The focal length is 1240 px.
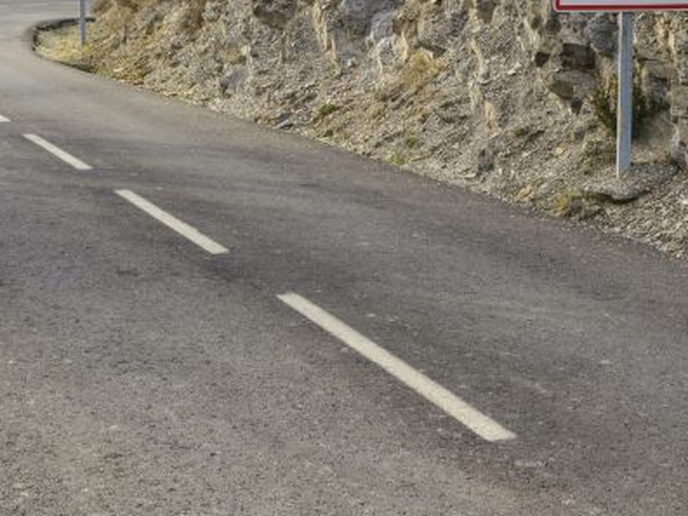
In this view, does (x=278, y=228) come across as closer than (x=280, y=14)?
Yes

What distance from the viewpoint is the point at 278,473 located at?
5.21 meters

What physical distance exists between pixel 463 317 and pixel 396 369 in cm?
105

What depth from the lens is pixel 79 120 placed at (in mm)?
15159

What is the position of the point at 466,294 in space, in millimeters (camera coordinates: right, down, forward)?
(771, 228, 7896)

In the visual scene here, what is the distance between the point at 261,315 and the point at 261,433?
1817mm

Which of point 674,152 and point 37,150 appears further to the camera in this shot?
point 37,150

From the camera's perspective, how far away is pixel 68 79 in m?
19.7

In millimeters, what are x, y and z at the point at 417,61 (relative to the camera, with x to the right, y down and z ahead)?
(882, -2345, 14790)

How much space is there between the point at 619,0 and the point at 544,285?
3.20m

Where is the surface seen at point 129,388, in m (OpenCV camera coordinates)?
(-1.06, 0.64, 6.15)

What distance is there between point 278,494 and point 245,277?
3.34 meters

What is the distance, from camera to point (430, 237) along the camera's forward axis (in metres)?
9.50

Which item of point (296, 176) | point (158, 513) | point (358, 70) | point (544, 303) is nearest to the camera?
point (158, 513)

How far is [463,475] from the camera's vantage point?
205 inches

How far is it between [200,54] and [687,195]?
1111 cm

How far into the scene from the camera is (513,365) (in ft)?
21.5

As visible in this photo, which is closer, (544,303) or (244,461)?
(244,461)

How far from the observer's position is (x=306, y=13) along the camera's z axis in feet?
57.2

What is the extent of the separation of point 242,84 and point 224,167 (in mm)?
5576

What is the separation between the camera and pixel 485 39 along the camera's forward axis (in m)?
13.7

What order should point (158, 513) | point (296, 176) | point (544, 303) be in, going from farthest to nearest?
point (296, 176) > point (544, 303) > point (158, 513)

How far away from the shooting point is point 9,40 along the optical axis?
26203 millimetres
